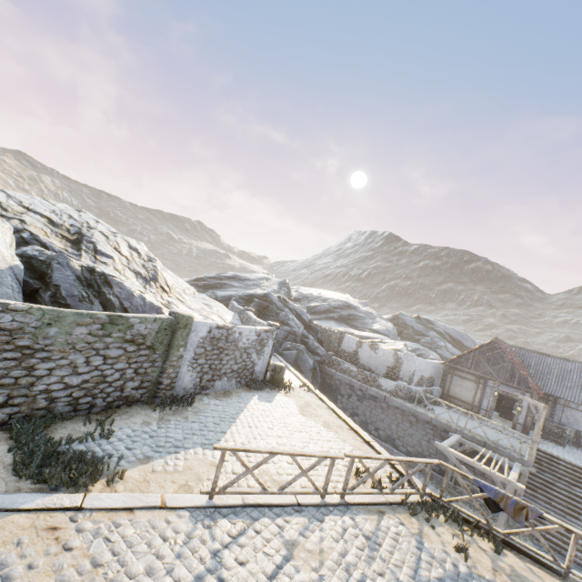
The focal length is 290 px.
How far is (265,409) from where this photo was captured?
12188 millimetres

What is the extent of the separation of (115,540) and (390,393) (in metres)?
18.7

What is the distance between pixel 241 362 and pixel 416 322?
1413 inches

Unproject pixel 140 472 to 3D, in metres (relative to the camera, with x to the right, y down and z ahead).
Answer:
(-3.48, 4.19, 6.72)

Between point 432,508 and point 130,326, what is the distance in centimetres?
1039

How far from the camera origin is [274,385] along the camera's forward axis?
50.4ft

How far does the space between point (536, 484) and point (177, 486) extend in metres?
19.7

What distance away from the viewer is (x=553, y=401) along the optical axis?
23.0m

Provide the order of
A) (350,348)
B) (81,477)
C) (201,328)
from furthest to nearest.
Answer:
(350,348), (201,328), (81,477)

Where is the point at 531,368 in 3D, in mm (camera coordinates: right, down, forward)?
(20251, 6546, 24500)

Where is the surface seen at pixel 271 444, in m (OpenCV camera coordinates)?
(-0.64, 5.03, 9.55)

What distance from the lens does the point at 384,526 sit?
23.5ft

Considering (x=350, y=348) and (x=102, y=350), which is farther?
(x=350, y=348)

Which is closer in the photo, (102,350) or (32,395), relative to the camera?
(32,395)

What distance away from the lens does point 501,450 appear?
51.5 feet

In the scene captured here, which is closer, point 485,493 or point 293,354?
point 485,493

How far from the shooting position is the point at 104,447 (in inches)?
283

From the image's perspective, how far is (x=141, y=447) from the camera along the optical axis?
299 inches

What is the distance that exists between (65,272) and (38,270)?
1.10 metres

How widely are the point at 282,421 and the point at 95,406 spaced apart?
6.38m

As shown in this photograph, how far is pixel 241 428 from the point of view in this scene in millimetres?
10016

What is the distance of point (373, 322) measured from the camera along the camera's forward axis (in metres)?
37.2

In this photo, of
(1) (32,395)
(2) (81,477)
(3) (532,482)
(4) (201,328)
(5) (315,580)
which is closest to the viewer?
(5) (315,580)
